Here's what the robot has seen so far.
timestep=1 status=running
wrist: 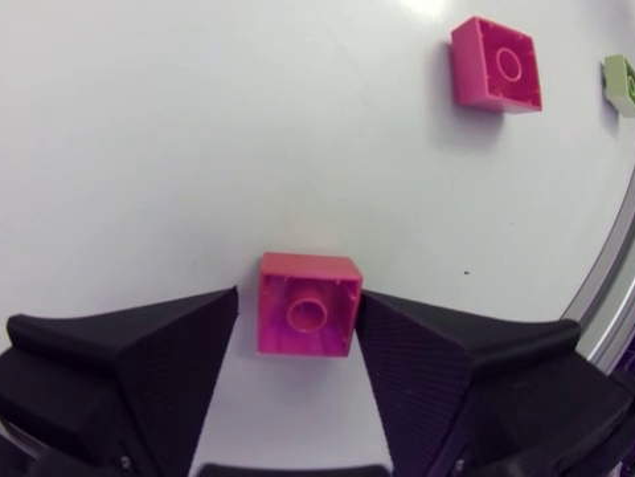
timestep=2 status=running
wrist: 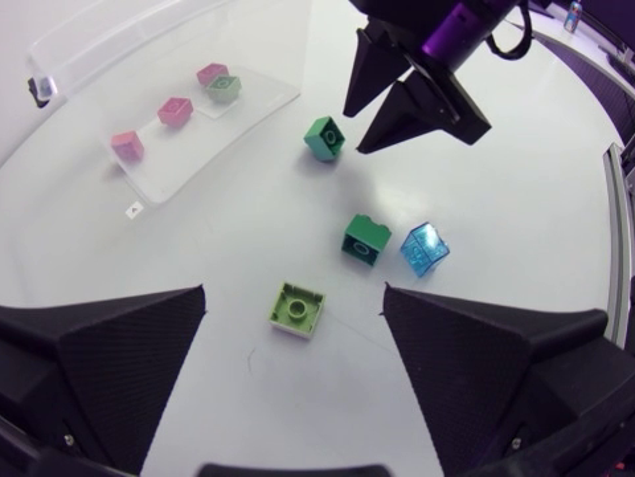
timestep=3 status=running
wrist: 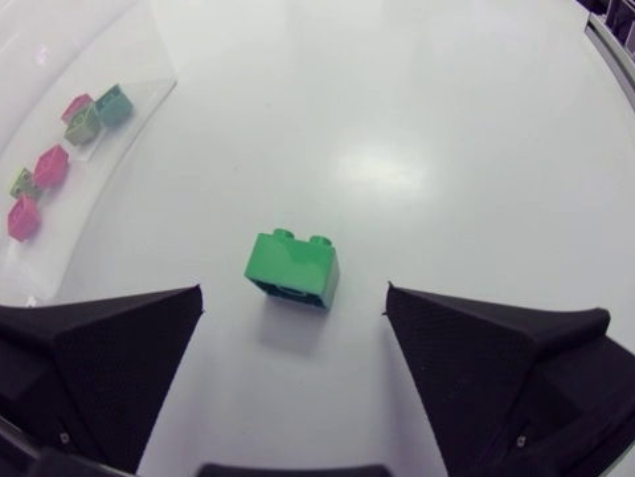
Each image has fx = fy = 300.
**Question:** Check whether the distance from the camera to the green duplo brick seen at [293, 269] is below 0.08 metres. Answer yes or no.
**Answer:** No.

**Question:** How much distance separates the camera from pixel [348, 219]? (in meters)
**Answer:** 0.152 metres.

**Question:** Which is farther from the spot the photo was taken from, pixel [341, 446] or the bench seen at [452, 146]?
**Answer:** The bench seen at [452, 146].

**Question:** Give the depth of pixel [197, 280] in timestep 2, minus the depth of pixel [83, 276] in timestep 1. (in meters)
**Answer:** 0.127 metres.

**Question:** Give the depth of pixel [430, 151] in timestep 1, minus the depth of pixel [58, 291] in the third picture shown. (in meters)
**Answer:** -0.049 metres.

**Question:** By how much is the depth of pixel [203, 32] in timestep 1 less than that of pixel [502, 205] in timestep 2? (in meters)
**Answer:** 0.189 metres.

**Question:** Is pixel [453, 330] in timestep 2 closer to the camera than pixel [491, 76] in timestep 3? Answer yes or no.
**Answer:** Yes.

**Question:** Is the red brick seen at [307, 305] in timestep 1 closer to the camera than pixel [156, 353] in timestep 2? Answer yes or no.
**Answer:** No.

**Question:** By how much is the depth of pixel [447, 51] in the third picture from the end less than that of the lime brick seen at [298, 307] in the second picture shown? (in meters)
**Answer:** 0.113 metres.

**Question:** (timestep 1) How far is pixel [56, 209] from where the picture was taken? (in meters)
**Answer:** 0.097 metres.

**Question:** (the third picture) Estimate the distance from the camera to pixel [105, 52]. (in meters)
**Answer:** 0.140 metres.

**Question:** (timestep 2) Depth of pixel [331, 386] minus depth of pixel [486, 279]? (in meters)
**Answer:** -0.039 metres.

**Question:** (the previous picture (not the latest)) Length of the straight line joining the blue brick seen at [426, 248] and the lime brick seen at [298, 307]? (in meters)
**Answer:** 0.105 metres.

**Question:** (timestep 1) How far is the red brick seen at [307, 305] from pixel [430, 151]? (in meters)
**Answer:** 0.074 metres.

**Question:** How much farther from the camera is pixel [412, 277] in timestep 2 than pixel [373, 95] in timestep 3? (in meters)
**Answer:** 0.054 metres.

